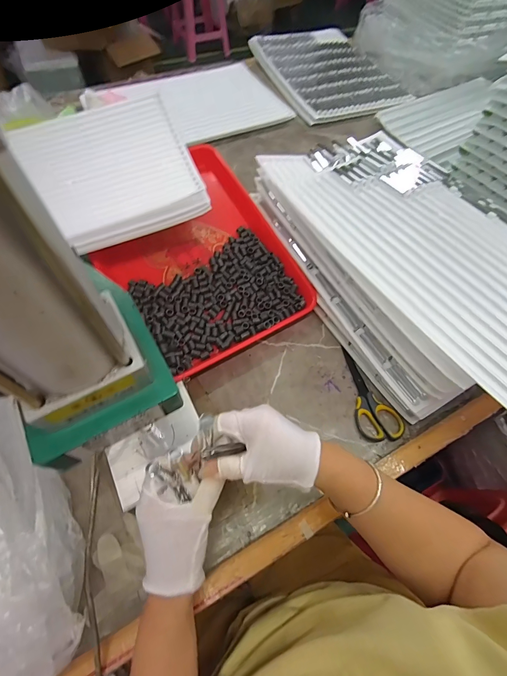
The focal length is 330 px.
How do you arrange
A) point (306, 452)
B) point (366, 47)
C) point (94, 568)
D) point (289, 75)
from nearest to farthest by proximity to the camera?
point (306, 452)
point (94, 568)
point (289, 75)
point (366, 47)

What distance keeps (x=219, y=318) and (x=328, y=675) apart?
16.99 inches

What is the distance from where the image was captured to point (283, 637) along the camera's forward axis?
34.4 centimetres

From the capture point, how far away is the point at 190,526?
0.997 ft

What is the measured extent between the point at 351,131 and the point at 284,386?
0.799 metres

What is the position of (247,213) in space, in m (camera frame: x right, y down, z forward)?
(-0.011, -0.234, 0.615)

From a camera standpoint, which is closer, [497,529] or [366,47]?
[497,529]

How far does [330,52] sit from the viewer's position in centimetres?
105.5

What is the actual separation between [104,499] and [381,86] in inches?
48.91

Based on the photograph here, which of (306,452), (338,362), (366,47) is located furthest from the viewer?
(366,47)

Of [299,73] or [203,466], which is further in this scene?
[299,73]

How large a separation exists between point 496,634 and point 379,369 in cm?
30.3

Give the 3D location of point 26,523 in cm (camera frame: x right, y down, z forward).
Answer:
(-21.5, 17.6, 31.0)

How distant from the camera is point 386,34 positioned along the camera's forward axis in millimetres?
1053

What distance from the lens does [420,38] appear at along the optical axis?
3.022 ft

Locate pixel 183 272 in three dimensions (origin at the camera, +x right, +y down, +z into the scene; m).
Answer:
(-0.123, -0.115, 0.571)

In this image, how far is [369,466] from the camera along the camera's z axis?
1.119 ft

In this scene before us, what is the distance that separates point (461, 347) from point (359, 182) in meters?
0.337

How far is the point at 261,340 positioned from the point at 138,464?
267 millimetres

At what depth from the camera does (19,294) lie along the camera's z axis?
0.132 meters

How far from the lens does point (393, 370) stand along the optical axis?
472mm

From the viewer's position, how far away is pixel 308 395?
1.651 ft

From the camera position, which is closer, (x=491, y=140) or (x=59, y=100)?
(x=491, y=140)
